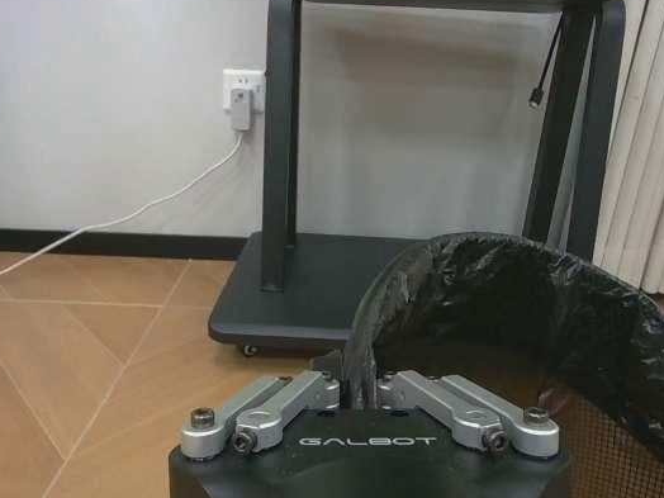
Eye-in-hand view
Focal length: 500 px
From the camera's point of view, is point <223, 243> or point <223, 383> farther away? Tell me briefly. Answer: Point <223, 243>.
Estimate the true distance between point <12, 275> and point <204, 84>. Tell me briefly. Answer: 586 mm
Taking depth into account, what's the distance between point <317, 110> and point <223, 383>? Tell me briefly. Answer: 608 mm or so.
Judging from the image, how far is point <142, 222> from point <223, 243>? Tell me briefly. Answer: They're about 195 mm apart.
In this picture, how far from the camera is point <204, 84>? Tell me briefly. Answer: 1050 mm.
Guess how far point <374, 255> is from the lens. Tell me briefly. Answer: Around 1048 mm.
Depth reading at point <142, 222>? Tell me briefly. Answer: Around 1165 mm.
